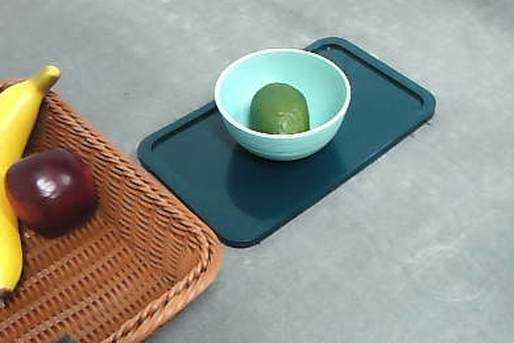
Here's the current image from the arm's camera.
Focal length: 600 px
The distance from the camera to the avocado is 51.4 cm.
The span of the avocado from edge to edge is 5.0 cm.
